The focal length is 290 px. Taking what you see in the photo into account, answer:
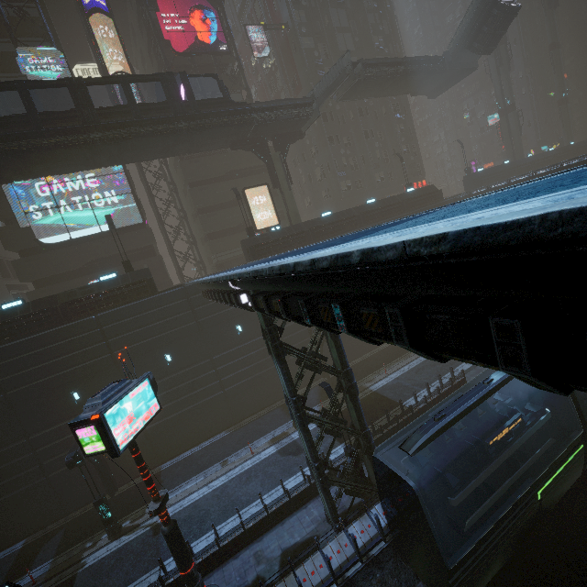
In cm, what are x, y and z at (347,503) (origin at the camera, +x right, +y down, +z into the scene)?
(256, 999, 1399)

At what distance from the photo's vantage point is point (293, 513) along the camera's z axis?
14375mm

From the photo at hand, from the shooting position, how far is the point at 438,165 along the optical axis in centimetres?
7538

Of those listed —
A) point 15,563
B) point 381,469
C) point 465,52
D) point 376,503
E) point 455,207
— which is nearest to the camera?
point 455,207

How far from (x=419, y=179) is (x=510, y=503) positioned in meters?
46.7

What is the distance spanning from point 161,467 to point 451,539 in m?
19.4

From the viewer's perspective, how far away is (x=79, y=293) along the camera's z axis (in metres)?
20.1

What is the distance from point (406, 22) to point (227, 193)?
7415cm

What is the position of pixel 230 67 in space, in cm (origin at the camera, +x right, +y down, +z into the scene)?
(-752, -2706, 3512)

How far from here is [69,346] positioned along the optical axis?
1927cm

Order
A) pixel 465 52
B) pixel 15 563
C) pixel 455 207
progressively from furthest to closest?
1. pixel 465 52
2. pixel 15 563
3. pixel 455 207

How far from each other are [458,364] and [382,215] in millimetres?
16058

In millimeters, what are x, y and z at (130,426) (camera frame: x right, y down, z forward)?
(-5421, 4444, 9773)

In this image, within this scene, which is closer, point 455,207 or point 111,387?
point 455,207

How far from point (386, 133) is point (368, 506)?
4589 cm

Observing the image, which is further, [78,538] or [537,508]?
[78,538]

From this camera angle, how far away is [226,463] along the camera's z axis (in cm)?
1958

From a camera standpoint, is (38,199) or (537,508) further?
(38,199)

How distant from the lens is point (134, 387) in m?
10.4

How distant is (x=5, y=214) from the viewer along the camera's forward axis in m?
26.0

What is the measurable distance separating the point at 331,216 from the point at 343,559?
24436mm

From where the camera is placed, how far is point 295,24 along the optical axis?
35406mm

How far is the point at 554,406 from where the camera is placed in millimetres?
11992
